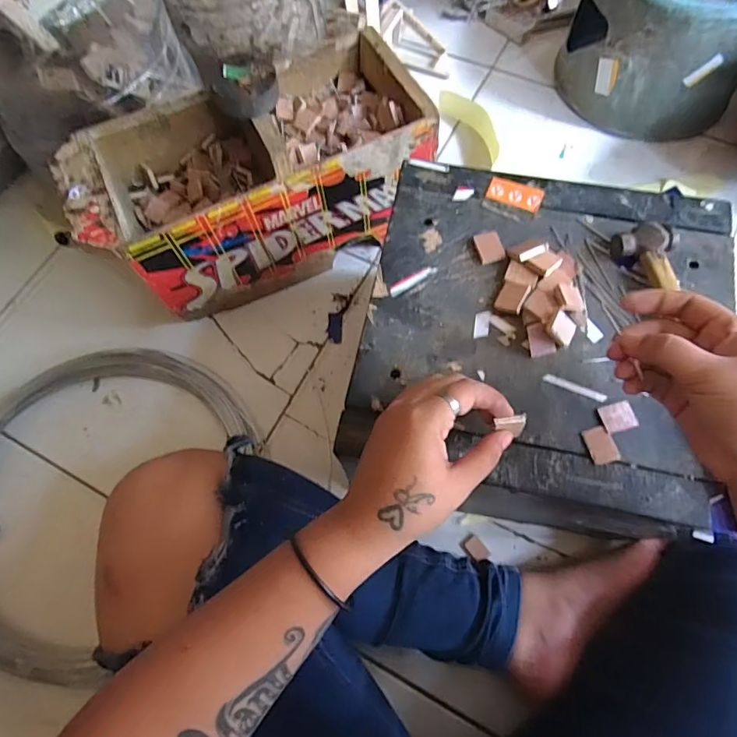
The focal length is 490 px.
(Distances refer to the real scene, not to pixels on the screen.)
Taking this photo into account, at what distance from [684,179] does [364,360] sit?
0.581 metres

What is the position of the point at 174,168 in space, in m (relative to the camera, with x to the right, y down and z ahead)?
(-0.237, -0.245, 0.600)

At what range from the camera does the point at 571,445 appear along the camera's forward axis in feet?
1.130

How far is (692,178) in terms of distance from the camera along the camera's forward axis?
667 mm

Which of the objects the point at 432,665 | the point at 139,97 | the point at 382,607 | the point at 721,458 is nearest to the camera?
the point at 721,458

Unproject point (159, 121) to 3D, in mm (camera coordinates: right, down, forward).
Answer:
(-231, -273, 540)

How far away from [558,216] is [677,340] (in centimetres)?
18.6

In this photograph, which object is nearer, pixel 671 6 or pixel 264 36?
pixel 671 6

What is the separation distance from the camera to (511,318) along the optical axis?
38.0 cm

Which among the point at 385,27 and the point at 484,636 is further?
the point at 385,27

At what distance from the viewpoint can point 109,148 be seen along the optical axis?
0.543m

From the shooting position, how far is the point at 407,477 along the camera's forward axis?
0.920ft

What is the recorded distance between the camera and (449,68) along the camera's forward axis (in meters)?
0.758

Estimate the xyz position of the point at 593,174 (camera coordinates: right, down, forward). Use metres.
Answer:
(0.311, -0.268, 0.678)

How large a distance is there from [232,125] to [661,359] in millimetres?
534

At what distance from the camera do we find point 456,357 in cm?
37.2

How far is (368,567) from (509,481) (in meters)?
0.117

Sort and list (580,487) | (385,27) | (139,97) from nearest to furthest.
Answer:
(580,487)
(139,97)
(385,27)

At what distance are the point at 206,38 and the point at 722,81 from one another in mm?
671

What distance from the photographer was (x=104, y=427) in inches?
23.05

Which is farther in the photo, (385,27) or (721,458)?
(385,27)

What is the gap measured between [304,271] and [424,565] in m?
0.372

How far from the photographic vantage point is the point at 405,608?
1.396 feet
